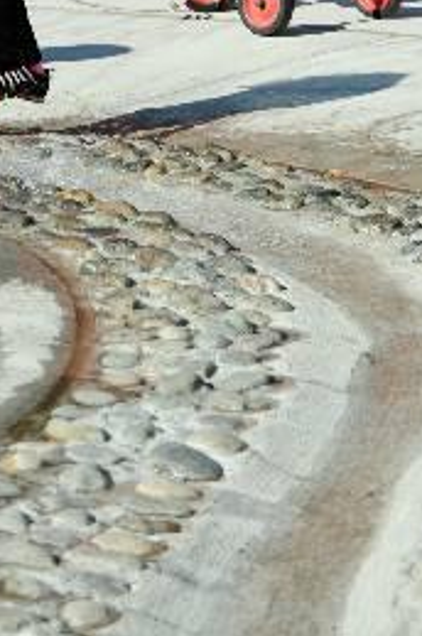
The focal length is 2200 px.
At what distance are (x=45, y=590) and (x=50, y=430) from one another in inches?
26.7

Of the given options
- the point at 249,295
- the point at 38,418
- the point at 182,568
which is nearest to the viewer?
the point at 182,568

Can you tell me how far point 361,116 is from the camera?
6.53 m

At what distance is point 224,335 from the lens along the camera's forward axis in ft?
14.1

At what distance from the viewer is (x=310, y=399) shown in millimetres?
3943

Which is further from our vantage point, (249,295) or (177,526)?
(249,295)

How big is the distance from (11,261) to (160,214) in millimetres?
587

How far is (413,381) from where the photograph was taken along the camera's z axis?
406 cm

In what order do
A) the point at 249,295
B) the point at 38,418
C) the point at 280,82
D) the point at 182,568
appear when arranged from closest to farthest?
the point at 182,568, the point at 38,418, the point at 249,295, the point at 280,82

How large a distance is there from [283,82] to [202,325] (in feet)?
9.19

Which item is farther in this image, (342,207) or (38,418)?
(342,207)

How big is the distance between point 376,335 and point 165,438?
0.78 meters

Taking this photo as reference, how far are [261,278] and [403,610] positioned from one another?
1.72 meters

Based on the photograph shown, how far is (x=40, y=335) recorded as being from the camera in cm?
427

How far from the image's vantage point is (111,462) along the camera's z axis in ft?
11.8

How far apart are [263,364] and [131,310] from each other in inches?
17.5

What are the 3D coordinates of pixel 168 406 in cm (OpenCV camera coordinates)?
(-8, 15, 387)

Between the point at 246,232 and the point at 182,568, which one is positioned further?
the point at 246,232

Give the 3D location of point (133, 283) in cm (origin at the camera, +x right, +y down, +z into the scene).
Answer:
(-16, -7, 469)

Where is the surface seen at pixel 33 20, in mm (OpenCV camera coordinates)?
(-667, -1114, 8220)

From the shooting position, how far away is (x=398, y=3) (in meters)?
8.13

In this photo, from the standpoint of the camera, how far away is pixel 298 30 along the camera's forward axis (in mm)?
7934

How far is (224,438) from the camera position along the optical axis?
3710 millimetres
